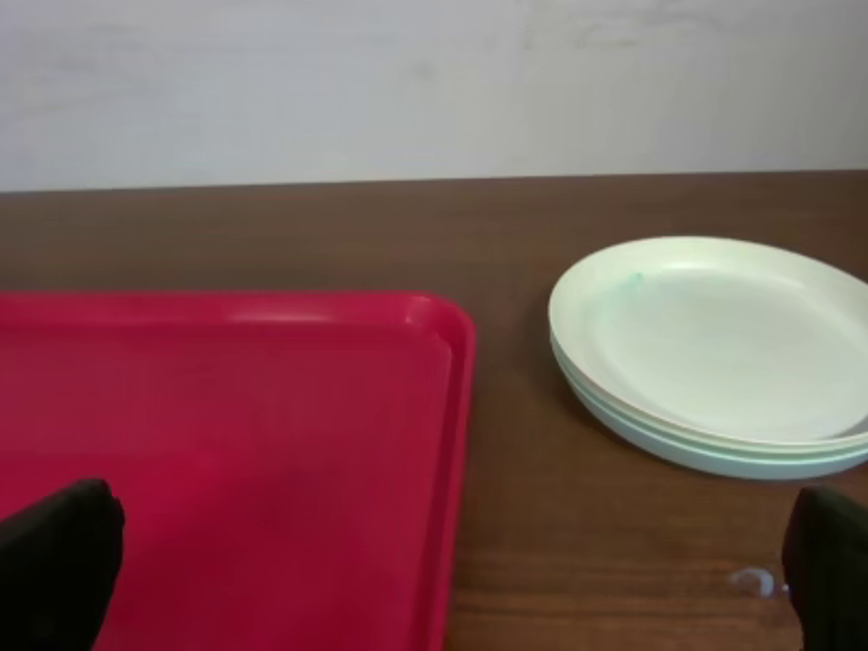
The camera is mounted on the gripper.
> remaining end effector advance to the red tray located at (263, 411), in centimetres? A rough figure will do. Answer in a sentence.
For the fingertips to be even with the red tray located at (263, 411), the arm must advance 23 cm.
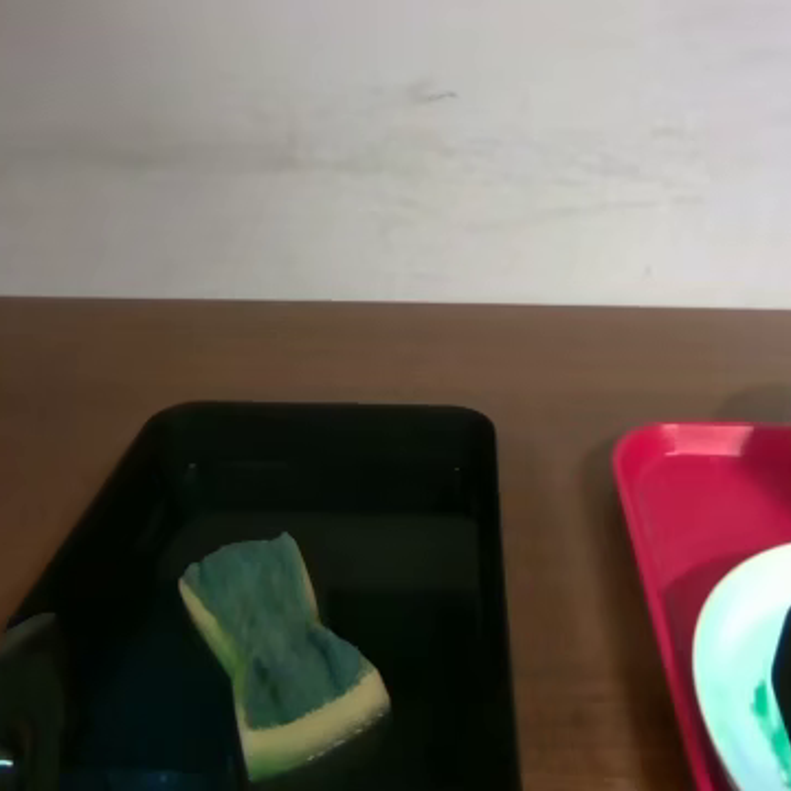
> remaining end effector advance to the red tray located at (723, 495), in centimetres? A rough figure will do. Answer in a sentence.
For the fingertips to be even with the red tray located at (723, 495), the arm must advance 26 cm.
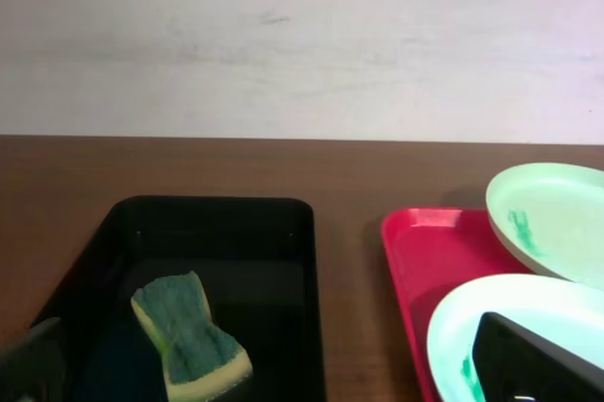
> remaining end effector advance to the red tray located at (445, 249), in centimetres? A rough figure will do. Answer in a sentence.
For the fingertips to be even with the red tray located at (445, 249), the arm must advance 26 cm.
